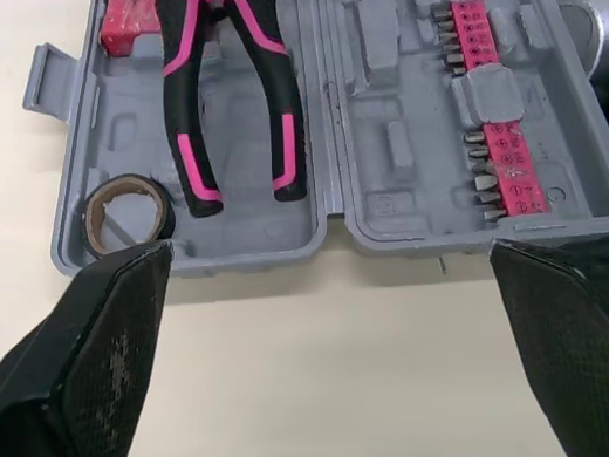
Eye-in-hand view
Which is closer: the small black tape roll located at x=164, y=219, the black-and-pink pliers located at x=184, y=84? the black-and-pink pliers
Which is closer: the spot at pixel x=129, y=103, the spot at pixel x=187, y=268? the spot at pixel x=187, y=268
Which is closer: the spot at pixel x=72, y=251, the spot at pixel x=214, y=188? the spot at pixel x=214, y=188
